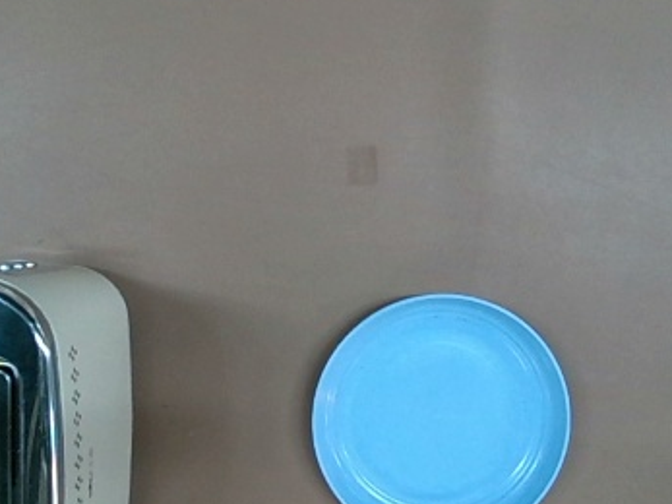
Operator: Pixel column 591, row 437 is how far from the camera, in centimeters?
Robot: Roughly 60.0 centimeters.
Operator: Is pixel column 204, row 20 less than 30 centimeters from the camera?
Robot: No
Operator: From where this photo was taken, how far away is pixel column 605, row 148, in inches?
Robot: The depth is 23.4 inches.
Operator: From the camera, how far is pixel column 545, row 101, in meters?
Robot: Roughly 0.591 meters.
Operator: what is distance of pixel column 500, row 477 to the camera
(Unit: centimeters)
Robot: I'd estimate 58.7 centimeters.
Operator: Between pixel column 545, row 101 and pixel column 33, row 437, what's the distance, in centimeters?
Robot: I'd say 43.6 centimeters.
